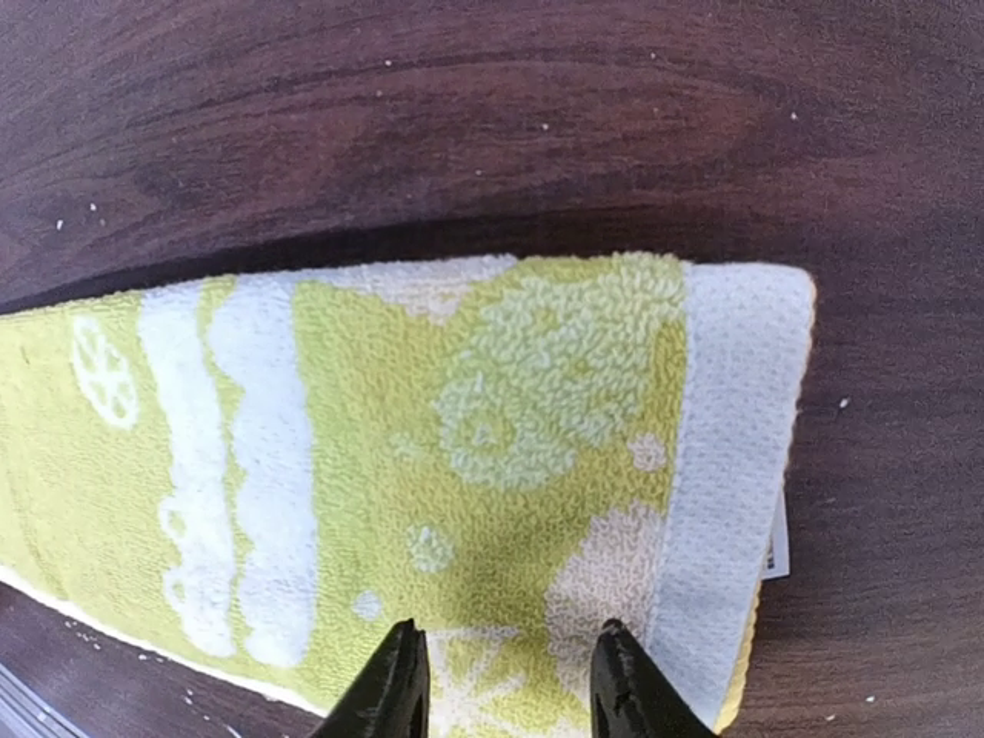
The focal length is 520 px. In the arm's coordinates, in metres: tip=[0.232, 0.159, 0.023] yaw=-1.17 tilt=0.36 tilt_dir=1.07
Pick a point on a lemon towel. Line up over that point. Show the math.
Lemon towel: pixel (508, 452)
Going straight down, the gripper lands at: (513, 632)
Offset right in the picture: about -0.001 m
Offset up in the picture: about 0.038 m
Picture right, in the arm's axes = (cos(yaw), sin(yaw)) = (cos(-1.17), sin(-1.17)) = (0.390, -0.921)
Picture up, in the arm's axes = (-sin(yaw), cos(yaw)) = (0.921, 0.390)
Move = offset right * picture right + offset up * picture up = -0.001 * (0.390, -0.921) + 0.038 * (0.921, 0.390) = (0.035, 0.016) m
Goal = tip + move = (0.232, 0.159) + (0.035, 0.016) = (0.267, 0.175) m
Length of the move = sqrt(0.035^2 + 0.016^2) = 0.038 m
Lined up already (within 0.02 m)? 0.038 >= 0.02, so no
